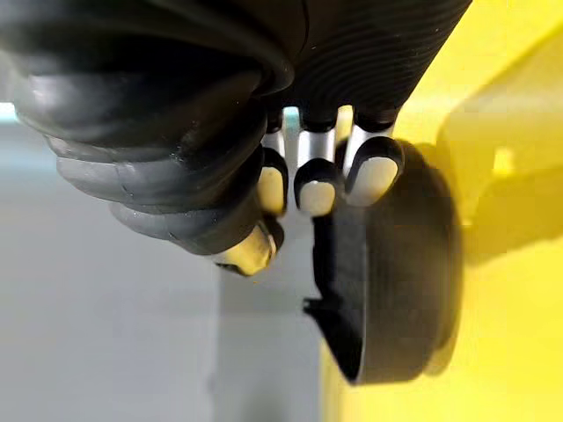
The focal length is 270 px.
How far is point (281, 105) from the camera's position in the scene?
89 mm

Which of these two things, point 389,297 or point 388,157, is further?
point 389,297

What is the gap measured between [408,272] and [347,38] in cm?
15.3

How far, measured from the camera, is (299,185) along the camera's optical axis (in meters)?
0.113

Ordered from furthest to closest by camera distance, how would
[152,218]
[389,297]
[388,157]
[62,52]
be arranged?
1. [389,297]
2. [388,157]
3. [152,218]
4. [62,52]

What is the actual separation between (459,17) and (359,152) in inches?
1.92

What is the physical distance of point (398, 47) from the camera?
6.5cm

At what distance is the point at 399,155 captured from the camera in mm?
103

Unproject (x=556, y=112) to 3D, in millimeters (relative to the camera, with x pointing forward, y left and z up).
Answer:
(159, -172, 67)

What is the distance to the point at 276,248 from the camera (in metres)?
0.114

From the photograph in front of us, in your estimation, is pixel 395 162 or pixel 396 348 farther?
pixel 396 348

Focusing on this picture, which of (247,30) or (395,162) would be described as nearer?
(247,30)

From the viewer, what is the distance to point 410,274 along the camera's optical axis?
174 millimetres

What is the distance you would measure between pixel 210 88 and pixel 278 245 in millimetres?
80

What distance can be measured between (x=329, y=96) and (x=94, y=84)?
0.066 meters

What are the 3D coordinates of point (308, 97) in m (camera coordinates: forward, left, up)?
(0.084, -0.011, 0.040)

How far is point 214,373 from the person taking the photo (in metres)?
0.586

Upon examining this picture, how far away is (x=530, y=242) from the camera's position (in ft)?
0.529

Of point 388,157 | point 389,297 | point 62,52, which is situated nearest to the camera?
point 62,52

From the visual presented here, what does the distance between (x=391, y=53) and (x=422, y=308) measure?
0.161 m

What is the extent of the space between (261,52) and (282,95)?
34 millimetres

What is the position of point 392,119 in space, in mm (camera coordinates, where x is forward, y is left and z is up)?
(99, -44, 39)

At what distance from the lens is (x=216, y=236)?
74 millimetres
